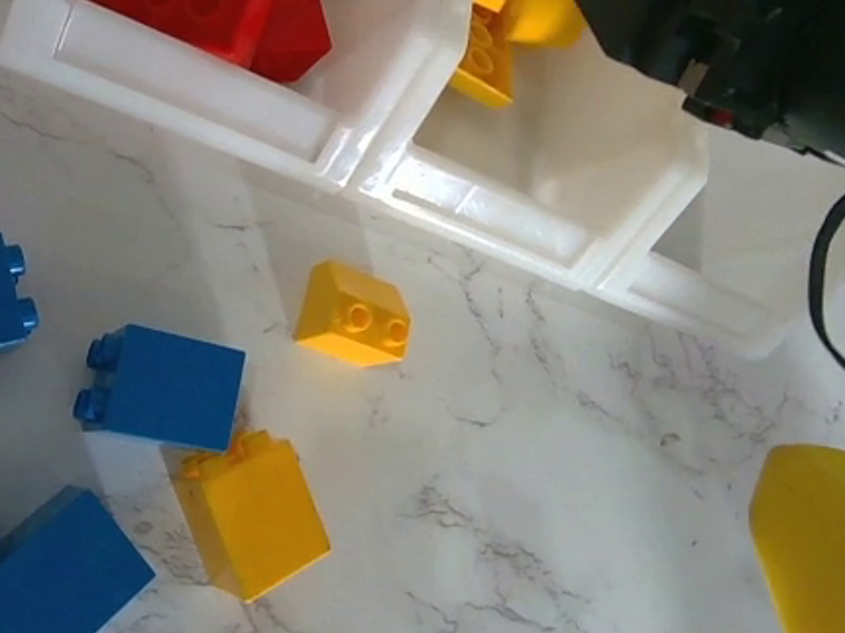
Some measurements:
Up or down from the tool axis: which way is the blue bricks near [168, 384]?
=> down
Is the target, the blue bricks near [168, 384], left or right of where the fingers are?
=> left
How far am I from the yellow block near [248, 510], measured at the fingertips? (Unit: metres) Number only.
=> 0.152
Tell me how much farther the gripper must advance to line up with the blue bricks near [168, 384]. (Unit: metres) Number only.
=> 0.109
